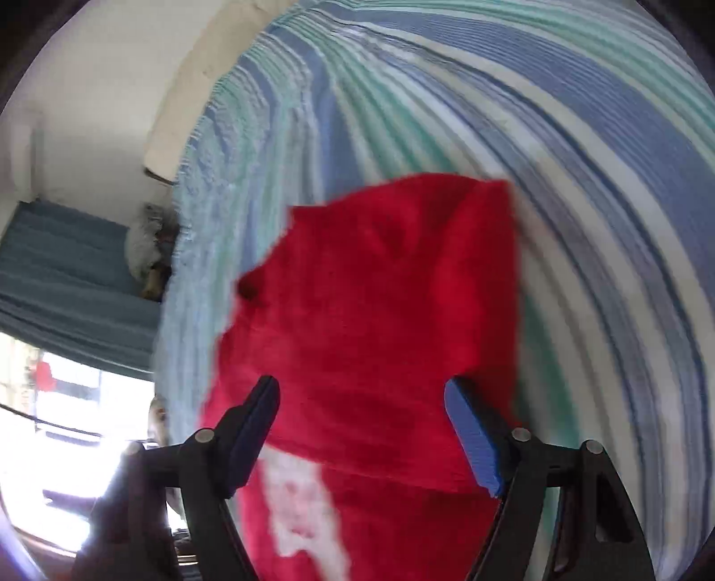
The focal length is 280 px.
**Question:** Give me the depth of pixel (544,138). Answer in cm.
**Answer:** 10.4 cm

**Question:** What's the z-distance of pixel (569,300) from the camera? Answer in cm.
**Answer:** 9.7 cm

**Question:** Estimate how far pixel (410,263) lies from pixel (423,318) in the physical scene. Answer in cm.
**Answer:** 3.3 cm

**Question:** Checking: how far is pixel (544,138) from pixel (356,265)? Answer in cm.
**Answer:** 14.5 cm

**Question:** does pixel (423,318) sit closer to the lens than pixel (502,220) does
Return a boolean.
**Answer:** false

